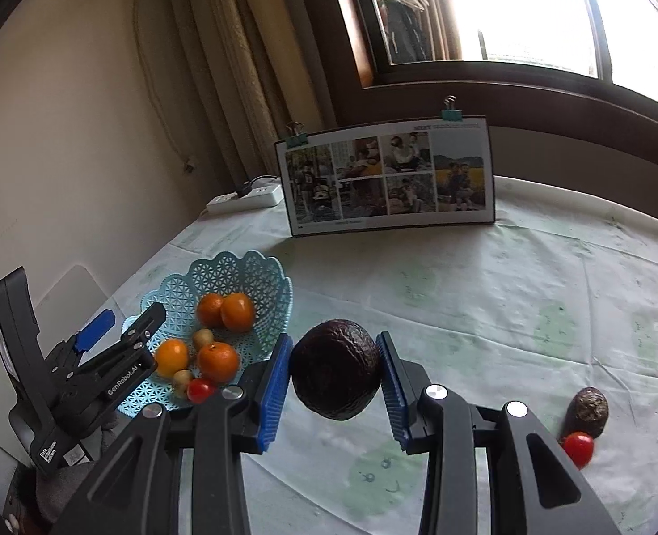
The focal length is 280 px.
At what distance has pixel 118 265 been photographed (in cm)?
65.9

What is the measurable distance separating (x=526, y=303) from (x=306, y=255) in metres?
0.270

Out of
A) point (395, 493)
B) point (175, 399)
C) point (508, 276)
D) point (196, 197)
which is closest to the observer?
point (395, 493)

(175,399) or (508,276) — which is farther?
(508,276)

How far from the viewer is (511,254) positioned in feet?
0.870

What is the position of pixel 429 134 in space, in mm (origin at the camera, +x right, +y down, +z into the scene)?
(126, -167, 301)

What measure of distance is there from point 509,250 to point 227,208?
0.528 meters

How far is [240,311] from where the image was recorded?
0.261 metres

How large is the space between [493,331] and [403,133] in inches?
10.00

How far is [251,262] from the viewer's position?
0.969 ft

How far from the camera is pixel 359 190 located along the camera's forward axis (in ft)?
1.166

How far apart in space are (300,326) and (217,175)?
0.815 meters

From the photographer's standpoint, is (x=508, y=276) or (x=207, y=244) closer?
(x=508, y=276)

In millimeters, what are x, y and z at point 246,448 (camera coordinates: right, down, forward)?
(-24, 52, 64)

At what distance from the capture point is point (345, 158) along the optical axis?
0.344m

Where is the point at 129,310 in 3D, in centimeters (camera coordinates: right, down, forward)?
(-33.9, 7.2, 37.2)

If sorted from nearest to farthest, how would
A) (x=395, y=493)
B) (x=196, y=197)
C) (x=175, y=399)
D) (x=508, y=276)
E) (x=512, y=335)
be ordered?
(x=395, y=493)
(x=512, y=335)
(x=175, y=399)
(x=508, y=276)
(x=196, y=197)

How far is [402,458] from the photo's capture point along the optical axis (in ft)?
0.484

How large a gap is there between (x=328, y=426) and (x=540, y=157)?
70.6 cm

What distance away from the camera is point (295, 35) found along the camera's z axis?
57.3 centimetres

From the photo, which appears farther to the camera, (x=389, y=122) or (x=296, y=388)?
(x=389, y=122)

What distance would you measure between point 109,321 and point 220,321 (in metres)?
0.128

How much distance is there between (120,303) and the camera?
1.310 ft
